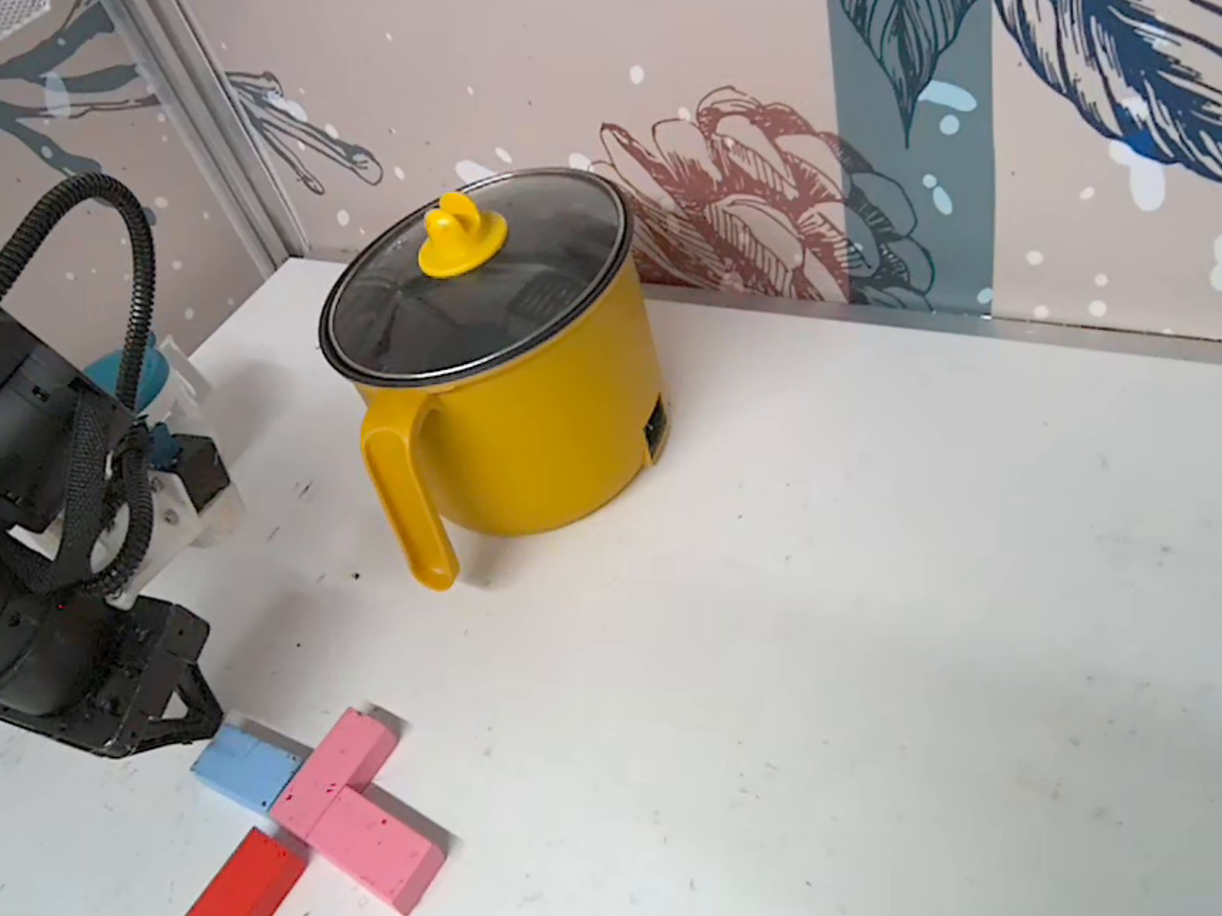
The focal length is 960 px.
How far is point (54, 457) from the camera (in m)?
0.368
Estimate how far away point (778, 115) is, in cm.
56.3
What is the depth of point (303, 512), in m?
0.616
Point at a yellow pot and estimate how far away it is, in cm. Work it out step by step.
Position in the image: (484, 326)
Edge pixels: (363, 423), (646, 315)
Size in the image = √((646 − 363)² + (423 − 315)²) = 303 px
Real size ≈ 15.1 cm
Distance = focal length × real size / size in the image = 960 × 15.1 / 303 = 47.8 cm
